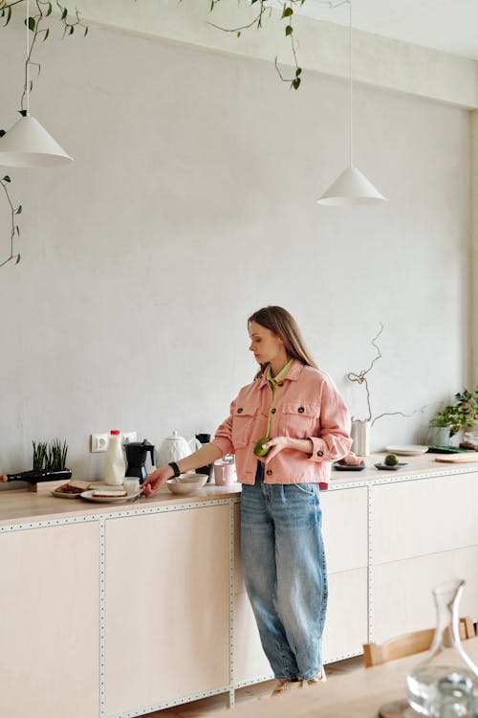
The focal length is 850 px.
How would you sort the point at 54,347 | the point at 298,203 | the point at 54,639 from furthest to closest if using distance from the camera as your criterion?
the point at 298,203 > the point at 54,347 > the point at 54,639

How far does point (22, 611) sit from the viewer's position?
279 cm

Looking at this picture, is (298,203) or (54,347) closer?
(54,347)

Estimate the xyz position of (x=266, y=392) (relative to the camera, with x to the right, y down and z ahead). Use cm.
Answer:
(11, 13, 327)

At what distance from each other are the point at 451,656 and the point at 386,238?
3.43 meters

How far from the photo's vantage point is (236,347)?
13.1ft

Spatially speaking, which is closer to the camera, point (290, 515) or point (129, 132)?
point (290, 515)

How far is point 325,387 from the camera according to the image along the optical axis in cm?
315

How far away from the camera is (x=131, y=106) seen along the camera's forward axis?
3.69m

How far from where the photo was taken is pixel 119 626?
3.01 m

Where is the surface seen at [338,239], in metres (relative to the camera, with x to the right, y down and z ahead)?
(0.52, -0.62, 4.39)

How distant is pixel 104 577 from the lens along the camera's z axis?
2979mm

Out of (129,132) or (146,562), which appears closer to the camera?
(146,562)

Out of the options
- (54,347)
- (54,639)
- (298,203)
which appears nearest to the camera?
(54,639)

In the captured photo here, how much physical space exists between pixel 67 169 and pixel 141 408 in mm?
1060

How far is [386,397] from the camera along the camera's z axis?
180 inches

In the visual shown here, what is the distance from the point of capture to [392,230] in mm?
4609

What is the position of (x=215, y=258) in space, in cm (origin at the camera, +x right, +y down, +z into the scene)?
(-11, -47, 395)

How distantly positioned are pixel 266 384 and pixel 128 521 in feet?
2.42

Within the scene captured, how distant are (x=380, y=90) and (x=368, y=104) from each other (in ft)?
0.42

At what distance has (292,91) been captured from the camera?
421cm

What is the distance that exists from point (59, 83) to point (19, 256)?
744mm

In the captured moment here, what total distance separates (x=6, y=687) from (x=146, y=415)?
132 centimetres
